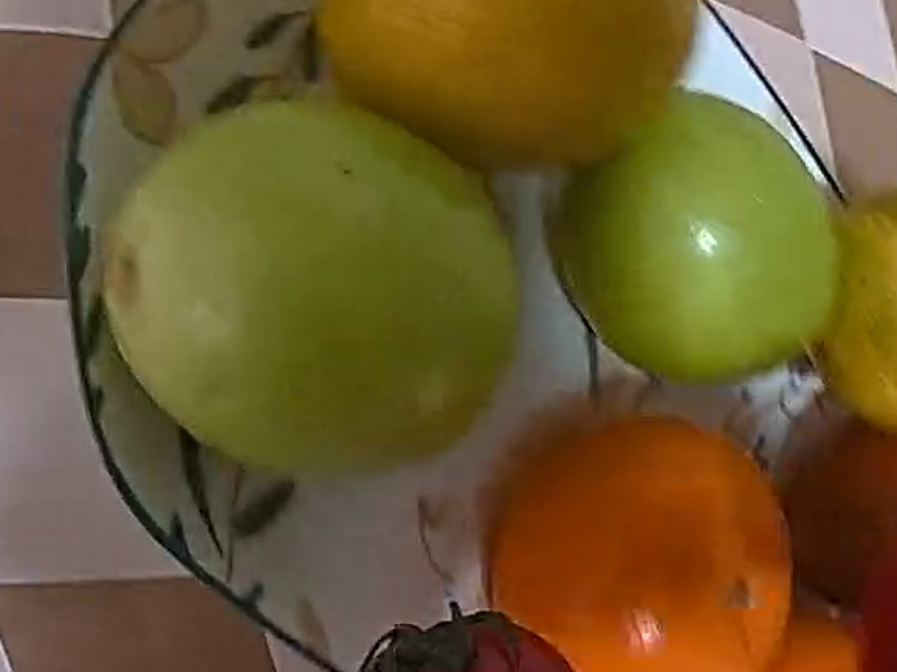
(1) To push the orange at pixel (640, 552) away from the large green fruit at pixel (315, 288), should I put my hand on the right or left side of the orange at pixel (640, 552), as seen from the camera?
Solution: left
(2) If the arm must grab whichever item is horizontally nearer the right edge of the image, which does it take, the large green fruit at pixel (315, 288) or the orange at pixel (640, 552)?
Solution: the orange
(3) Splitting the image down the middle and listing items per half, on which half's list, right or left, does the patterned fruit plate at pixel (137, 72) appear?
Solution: left
